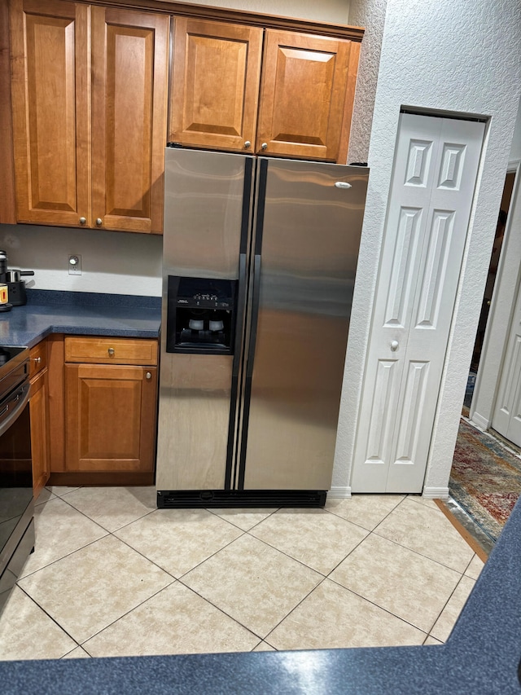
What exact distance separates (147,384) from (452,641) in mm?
2150

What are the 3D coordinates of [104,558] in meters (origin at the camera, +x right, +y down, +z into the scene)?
(-0.68, 0.92, 2.08)

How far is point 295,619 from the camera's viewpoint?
1.83 metres

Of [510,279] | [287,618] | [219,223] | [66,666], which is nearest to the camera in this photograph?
[66,666]

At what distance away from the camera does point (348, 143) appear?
100 inches

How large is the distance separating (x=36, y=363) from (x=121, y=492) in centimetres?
86

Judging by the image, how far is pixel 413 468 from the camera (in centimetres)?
279

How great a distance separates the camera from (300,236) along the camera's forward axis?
7.34 feet

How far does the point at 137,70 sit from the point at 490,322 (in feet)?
10.4

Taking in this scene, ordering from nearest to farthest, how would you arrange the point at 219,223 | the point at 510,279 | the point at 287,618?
1. the point at 287,618
2. the point at 219,223
3. the point at 510,279

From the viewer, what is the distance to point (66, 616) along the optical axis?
1.76m

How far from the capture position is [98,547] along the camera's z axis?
7.06ft

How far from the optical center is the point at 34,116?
2387mm

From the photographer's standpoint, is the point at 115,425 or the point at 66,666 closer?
the point at 66,666

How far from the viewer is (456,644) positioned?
20.7 inches

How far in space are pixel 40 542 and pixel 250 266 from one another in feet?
5.15

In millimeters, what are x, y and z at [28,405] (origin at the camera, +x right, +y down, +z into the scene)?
(-959, 239, 1984)

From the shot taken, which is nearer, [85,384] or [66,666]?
[66,666]

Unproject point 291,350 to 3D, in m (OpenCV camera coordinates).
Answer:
(0.15, 0.02, 2.36)

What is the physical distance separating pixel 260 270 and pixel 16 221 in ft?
4.36

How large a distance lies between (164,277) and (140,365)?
54cm

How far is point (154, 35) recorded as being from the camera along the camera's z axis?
2.35 m
